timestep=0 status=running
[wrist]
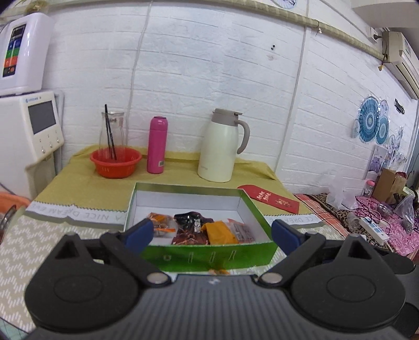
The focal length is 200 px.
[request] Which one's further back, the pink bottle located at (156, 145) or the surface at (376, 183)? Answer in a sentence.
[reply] That's the surface at (376, 183).
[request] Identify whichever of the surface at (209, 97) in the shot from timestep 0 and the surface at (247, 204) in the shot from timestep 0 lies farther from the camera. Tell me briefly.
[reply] The surface at (209, 97) in the shot from timestep 0.
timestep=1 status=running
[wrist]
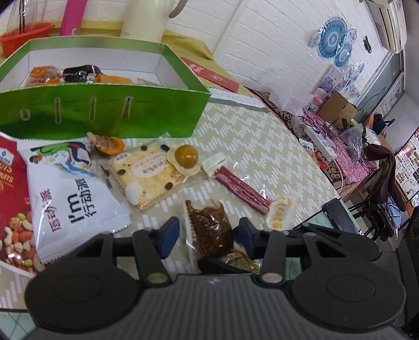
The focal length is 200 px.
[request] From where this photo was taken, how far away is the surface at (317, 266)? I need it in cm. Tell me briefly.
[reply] Looks like 6.1 centimeters.
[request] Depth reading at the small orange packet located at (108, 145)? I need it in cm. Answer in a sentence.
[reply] I'd say 16.7 centimeters.
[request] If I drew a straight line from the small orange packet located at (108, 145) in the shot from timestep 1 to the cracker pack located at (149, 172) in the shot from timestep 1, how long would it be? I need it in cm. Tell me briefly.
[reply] Straight line: 5.0 centimeters.
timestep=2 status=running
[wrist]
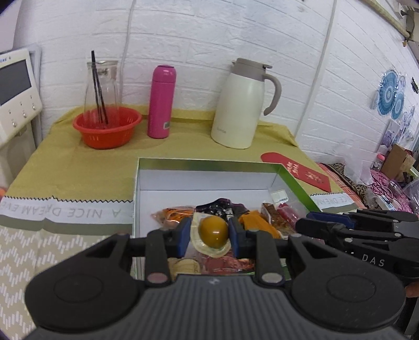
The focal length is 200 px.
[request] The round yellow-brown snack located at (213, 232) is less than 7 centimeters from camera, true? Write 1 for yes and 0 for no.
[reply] 0
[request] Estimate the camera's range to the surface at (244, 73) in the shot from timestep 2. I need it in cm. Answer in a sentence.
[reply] I'd say 46.6 centimeters.
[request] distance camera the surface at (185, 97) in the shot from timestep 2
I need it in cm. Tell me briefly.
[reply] Roughly 55.7 centimeters from the viewpoint.
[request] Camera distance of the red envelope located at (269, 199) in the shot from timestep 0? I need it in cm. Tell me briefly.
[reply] Around 64.7 centimeters.
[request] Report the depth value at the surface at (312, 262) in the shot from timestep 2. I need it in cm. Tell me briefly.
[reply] Around 6.5 centimeters.
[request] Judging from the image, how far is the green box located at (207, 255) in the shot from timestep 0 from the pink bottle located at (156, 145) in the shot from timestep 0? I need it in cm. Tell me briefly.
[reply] 44.8 centimeters
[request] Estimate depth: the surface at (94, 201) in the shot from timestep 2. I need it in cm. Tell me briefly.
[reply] Around 28.1 centimeters.
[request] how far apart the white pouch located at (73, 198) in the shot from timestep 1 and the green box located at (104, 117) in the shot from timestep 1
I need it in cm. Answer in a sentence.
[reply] My estimate is 9.6 centimeters.
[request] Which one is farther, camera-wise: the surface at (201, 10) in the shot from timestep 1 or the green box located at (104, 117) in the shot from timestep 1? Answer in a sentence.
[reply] My answer is the surface at (201, 10) in the shot from timestep 1.
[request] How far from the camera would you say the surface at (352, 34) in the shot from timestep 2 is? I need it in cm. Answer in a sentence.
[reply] The surface at (352, 34) in the shot from timestep 2 sits about 51.8 centimeters away.
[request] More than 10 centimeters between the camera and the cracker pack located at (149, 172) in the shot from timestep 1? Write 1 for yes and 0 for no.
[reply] 1
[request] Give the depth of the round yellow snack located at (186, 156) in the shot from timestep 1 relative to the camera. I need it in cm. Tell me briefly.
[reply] Approximately 18.9 centimeters.
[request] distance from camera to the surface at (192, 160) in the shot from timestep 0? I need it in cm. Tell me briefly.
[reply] Roughly 77.1 centimeters from the viewpoint.
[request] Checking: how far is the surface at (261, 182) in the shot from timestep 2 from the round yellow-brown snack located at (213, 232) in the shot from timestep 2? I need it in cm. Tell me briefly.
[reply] Around 28.0 centimeters.
